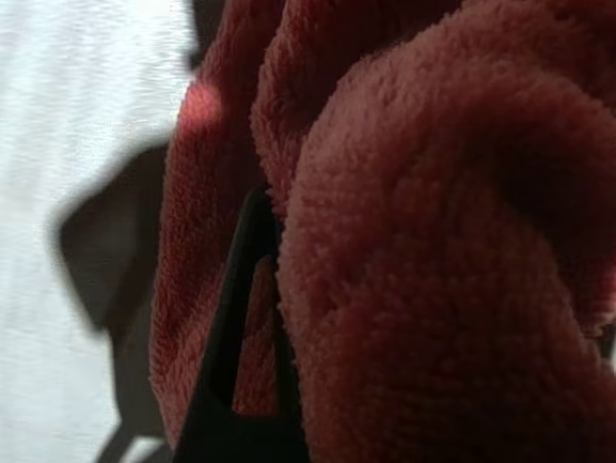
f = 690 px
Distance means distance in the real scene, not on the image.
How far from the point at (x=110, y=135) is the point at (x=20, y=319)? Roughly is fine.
2 inches
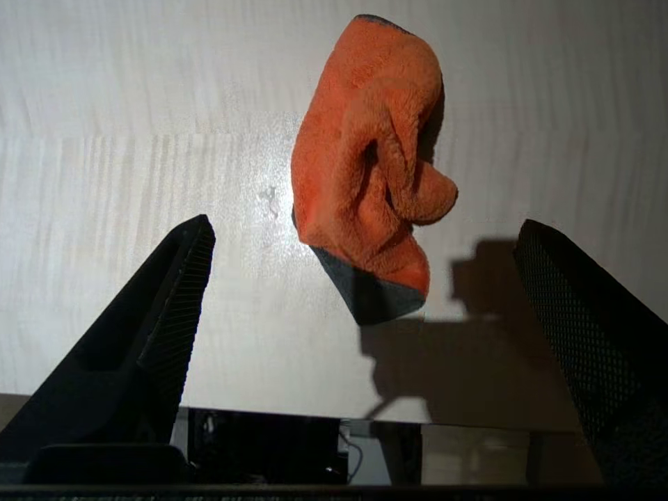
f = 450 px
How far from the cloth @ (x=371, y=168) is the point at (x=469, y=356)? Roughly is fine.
6 inches
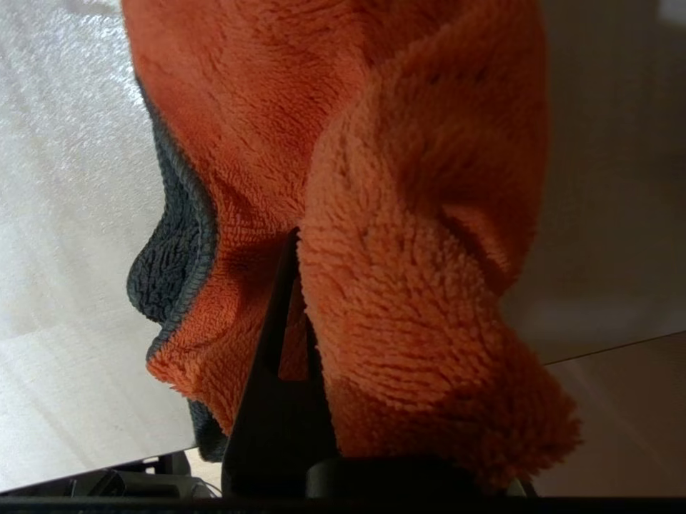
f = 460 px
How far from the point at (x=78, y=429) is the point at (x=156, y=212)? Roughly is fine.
4 inches
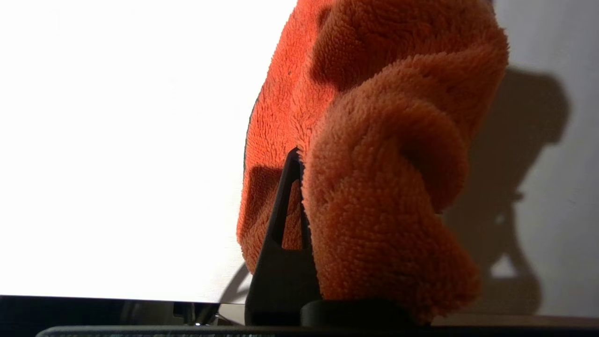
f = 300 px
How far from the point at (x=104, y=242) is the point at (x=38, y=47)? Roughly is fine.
4 inches
